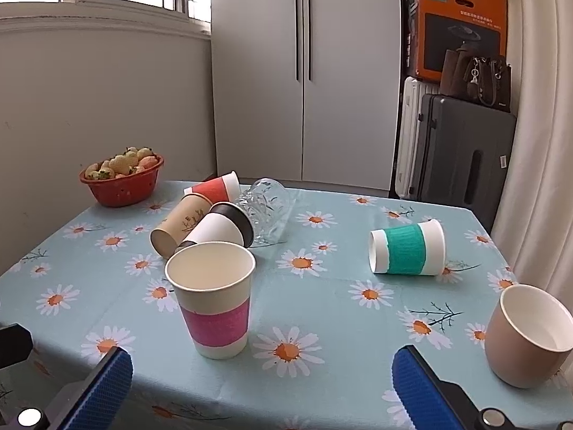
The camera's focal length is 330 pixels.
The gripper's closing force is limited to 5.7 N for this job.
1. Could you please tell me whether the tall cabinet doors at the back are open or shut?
They are shut.
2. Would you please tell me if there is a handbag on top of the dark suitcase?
Yes, there is a brown handbag on top of the dark suitcase.
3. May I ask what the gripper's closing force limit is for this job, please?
The gripper's closing force is limited to 5.7 N.
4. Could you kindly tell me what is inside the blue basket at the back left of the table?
The basket is red, holding what looks like produce.
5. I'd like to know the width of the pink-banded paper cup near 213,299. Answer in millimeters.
63 mm
